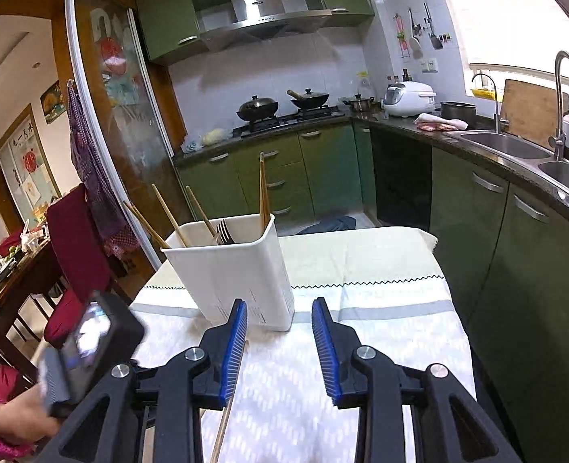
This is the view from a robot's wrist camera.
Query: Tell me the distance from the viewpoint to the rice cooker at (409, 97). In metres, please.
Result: 1.119 metres or so.
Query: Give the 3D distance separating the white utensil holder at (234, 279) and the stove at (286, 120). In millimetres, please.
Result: About 1685 millimetres.
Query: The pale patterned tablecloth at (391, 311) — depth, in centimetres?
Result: 31.4 centimetres, roughly.
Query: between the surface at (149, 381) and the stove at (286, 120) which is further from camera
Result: The stove at (286, 120) is more distant.
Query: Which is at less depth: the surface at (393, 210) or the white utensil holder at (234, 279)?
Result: That's the white utensil holder at (234, 279).
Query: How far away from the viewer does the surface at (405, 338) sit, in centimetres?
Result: That's 27.1 centimetres.
